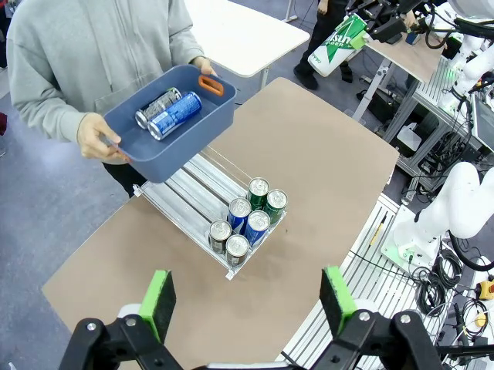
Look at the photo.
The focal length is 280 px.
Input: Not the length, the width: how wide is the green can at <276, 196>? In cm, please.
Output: 5 cm
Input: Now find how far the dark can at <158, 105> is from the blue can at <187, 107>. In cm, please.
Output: 7 cm
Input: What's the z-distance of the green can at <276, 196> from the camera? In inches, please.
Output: 26 in
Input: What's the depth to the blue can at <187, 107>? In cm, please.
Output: 63 cm
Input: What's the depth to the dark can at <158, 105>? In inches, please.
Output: 24 in
